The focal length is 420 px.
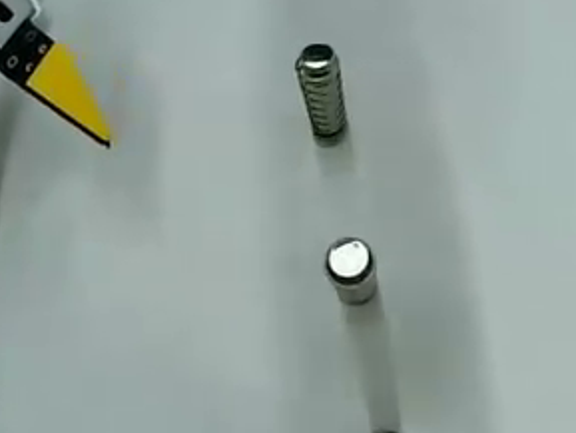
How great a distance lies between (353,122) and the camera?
7.61 inches

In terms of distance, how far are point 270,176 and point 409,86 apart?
3.15 inches

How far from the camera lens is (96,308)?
19.1 centimetres

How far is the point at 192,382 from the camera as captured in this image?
0.17 meters

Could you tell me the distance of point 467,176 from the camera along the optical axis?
0.575 feet

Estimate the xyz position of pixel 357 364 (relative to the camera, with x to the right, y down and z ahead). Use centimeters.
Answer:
(2.7, 5.9, 16.0)

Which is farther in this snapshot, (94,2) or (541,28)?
(94,2)

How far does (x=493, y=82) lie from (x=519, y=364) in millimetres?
138

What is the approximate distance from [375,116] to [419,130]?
22mm

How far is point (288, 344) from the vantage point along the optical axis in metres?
0.17

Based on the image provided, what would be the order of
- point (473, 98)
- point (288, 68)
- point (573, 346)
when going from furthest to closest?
1. point (288, 68)
2. point (473, 98)
3. point (573, 346)

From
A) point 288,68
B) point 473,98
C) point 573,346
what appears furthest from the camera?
point 288,68

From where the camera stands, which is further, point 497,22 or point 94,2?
point 94,2

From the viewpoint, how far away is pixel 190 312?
0.18 m

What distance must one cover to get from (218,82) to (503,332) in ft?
0.60

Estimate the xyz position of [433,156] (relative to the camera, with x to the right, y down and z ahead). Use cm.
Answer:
(6.4, -2.8, 18.1)

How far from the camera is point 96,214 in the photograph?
0.21 metres

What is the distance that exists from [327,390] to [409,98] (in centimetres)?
13.8

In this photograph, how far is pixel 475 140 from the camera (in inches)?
7.09

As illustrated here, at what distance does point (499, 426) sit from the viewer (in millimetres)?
140

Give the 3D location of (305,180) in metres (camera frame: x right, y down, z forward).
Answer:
(0.008, -0.016, 0.188)

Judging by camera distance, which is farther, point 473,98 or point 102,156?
point 102,156

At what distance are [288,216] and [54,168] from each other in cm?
14.9
